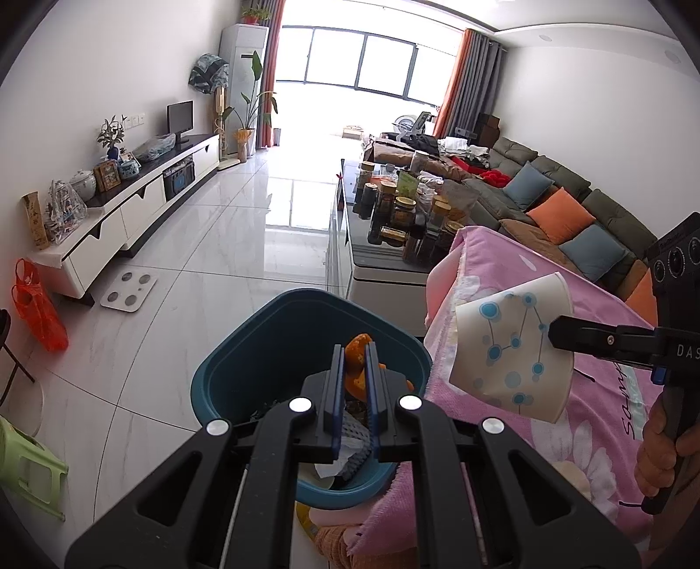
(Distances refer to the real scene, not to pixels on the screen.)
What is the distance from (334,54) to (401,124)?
76.23 inches

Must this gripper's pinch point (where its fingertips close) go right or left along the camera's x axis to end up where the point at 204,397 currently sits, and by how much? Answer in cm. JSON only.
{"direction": "left", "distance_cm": 11.7}

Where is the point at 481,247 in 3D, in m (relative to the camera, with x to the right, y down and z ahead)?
(0.184, -0.051, 0.355)

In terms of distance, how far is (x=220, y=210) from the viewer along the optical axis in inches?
67.39

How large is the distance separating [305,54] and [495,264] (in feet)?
16.290

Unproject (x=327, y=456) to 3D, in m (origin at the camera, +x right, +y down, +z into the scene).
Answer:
(-0.007, 0.048, 0.064)

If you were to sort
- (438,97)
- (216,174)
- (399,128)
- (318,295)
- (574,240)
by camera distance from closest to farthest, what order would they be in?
(318,295), (574,240), (216,174), (399,128), (438,97)

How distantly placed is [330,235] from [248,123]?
6.722 feet

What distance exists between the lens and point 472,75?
2491mm

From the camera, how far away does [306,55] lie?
3311 mm

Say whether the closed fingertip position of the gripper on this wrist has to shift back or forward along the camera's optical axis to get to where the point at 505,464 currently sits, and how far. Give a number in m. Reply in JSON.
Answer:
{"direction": "back", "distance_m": 0.083}

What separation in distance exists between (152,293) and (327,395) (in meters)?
1.308

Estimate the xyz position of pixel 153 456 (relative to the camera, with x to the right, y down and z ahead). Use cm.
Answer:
(-60.1, 52.4, 50.7)

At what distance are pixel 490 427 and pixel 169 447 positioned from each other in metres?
0.896

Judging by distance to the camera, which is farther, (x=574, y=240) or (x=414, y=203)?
(x=574, y=240)

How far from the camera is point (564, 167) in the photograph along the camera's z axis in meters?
1.618

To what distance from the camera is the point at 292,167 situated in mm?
2669

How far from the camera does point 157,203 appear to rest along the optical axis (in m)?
1.352

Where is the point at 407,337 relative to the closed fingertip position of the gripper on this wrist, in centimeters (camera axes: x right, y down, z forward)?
(5.3, 1.9, 12.4)

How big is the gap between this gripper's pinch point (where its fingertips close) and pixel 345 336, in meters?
0.166

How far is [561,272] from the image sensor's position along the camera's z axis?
1.184 ft

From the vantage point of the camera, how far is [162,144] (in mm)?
1426

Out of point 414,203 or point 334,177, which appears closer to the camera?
point 414,203

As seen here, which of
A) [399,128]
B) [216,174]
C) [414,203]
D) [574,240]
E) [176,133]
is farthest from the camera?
[399,128]

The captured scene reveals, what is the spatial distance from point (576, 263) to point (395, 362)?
1669 mm

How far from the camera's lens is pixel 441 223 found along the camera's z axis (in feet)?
3.192

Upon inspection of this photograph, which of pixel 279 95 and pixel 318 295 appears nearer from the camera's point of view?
pixel 318 295
